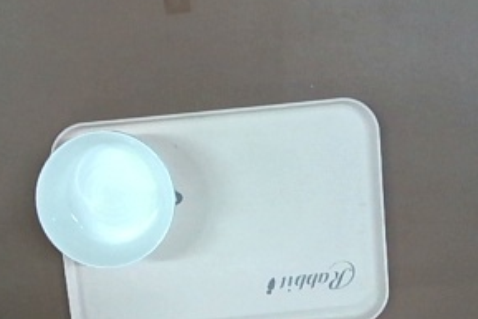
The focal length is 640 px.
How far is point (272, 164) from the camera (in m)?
0.606
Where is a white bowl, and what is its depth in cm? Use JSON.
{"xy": [106, 189], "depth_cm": 59.1}
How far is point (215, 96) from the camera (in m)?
0.598
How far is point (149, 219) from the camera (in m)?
0.589
